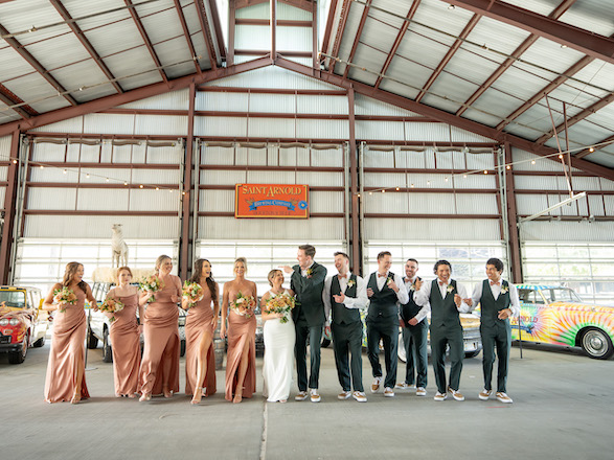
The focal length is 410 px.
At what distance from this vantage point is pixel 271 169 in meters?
15.4

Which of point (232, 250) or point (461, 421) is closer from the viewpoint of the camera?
point (461, 421)

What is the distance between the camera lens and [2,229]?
14.3 metres

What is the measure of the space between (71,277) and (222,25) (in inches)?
538

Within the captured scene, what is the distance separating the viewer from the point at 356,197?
50.1 feet

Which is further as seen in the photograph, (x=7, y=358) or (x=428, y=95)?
(x=428, y=95)

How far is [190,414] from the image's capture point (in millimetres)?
4134

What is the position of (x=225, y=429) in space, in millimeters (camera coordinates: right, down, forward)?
(-736, 1796, 3650)

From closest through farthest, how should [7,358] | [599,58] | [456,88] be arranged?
1. [7,358]
2. [599,58]
3. [456,88]

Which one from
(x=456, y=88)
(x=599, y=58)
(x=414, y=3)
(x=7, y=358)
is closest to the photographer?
(x=7, y=358)

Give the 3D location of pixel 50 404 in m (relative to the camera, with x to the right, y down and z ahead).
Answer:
(-2.94, 2.00, 4.63)

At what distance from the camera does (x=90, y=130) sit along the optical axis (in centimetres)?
1538

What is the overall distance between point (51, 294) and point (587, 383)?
7323mm

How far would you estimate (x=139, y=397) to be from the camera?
193 inches

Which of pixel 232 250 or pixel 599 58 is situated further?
pixel 232 250

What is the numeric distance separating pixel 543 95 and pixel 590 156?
14.9 ft

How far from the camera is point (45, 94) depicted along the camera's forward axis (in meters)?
14.3

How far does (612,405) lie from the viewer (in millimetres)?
4630

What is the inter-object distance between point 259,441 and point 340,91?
48.9 feet

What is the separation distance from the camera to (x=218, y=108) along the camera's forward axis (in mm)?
15875

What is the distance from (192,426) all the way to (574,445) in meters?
3.24

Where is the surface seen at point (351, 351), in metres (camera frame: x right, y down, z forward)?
(0.52, 1.42, 4.73)

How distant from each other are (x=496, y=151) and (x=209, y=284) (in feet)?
48.8
